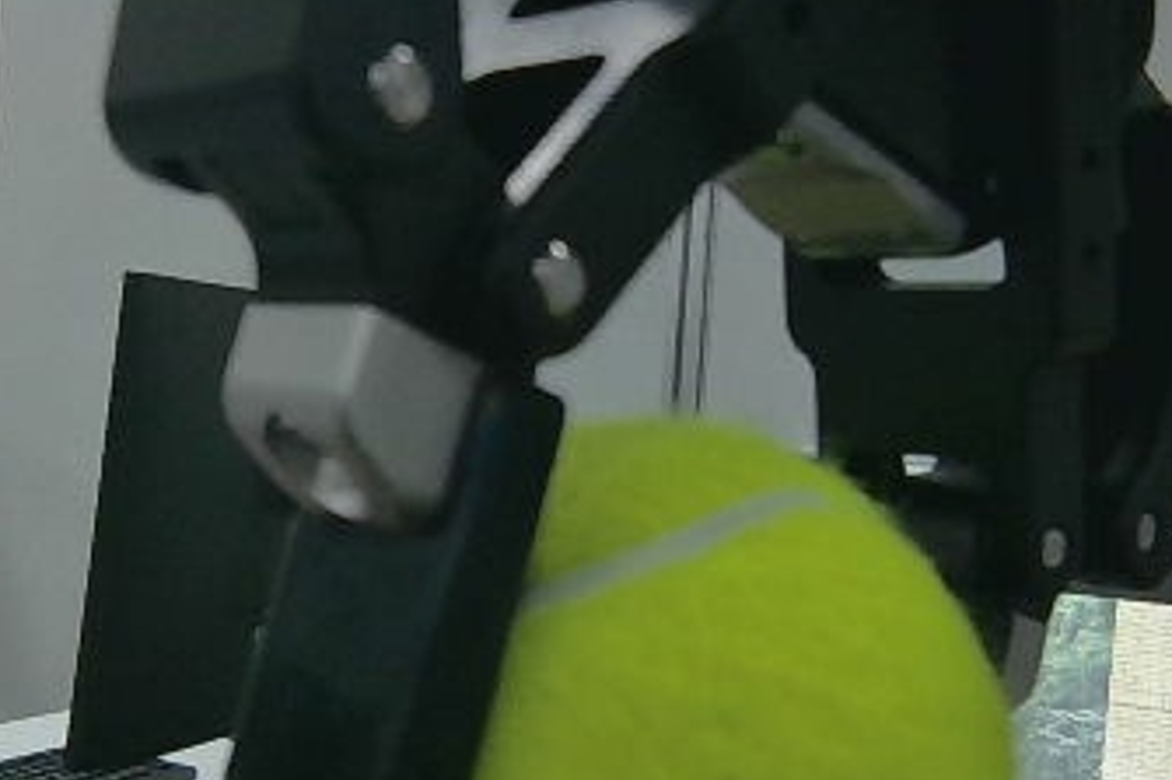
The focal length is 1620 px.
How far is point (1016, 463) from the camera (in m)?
0.18
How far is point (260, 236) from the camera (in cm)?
12.2
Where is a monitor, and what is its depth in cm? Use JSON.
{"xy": [190, 526], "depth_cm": 108.5}
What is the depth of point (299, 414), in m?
0.12
